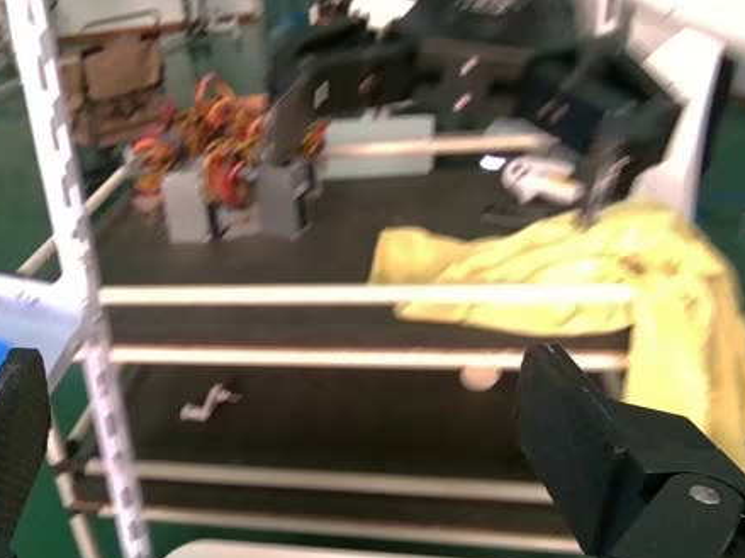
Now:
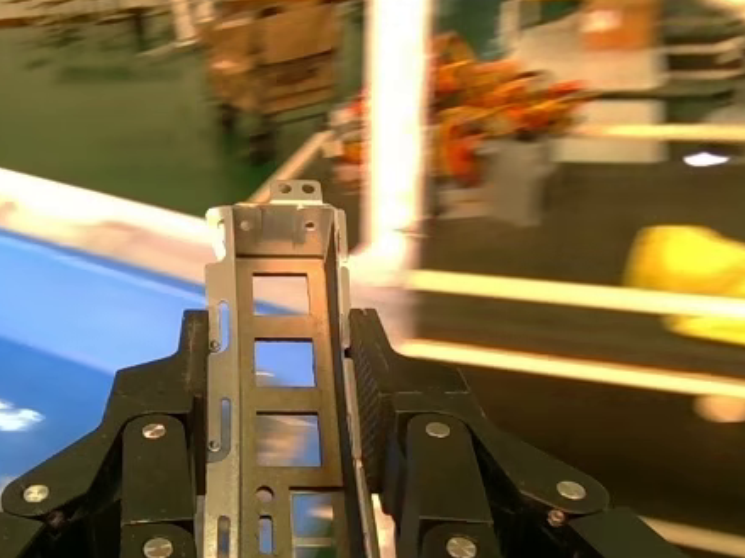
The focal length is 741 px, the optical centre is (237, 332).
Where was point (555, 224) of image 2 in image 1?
[314, 235]
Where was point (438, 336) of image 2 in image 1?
[210, 342]
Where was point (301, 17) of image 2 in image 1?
[123, 54]
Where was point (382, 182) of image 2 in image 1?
[52, 227]
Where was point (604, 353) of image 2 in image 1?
[342, 341]
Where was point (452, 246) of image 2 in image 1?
[230, 262]
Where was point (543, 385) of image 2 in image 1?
[336, 375]
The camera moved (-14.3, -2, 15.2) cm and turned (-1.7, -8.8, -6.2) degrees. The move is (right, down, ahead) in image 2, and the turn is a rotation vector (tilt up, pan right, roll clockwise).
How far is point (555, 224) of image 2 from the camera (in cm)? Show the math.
Same point in image 1: (314, 235)
Lens distortion: small
Without the rotation = (314, 235) rotated by (1.7, 8.8, 6.2) degrees = (444, 225)
Parallax in x = 444 - 555 = -111 px
Pixels from centre = 444 - 237 = 207 px
Depth = (focal length * move right - pixels from centre * move ahead) / parallax = (741 * (-14.3) - 207 * 15.2) / (-111) = (-10596.3 - 3146.4) / (-111) = -13742.7 / (-111) = 123.8 cm
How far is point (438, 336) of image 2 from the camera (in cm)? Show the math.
Same point in image 1: (210, 342)
Lens distortion: small
Without the rotation = (210, 342) rotated by (1.7, 8.8, 6.2) degrees = (324, 323)
Parallax in x = 324 - 438 = -114 px
Pixels from centre = 324 - 237 = 87 px
Depth = (focal length * move right - pixels from centre * move ahead) / parallax = (741 * (-14.3) - 87 * 15.2) / (-114) = (-10596.3 - 1322.4) / (-114) = -11918.7 / (-114) = 104.6 cm
